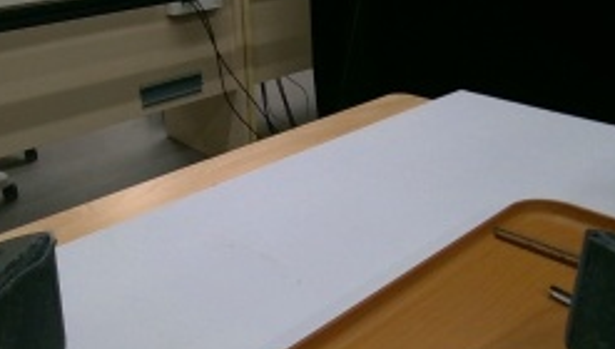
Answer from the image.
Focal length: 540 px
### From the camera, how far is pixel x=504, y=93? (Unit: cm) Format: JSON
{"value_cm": 127.2}

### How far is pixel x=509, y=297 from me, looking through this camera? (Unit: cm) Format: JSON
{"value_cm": 35.1}

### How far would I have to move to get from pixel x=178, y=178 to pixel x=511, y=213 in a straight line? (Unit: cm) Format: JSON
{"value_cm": 32.1}

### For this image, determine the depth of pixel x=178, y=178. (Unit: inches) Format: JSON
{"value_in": 22.1}

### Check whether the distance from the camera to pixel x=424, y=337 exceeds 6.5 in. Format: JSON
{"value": true}

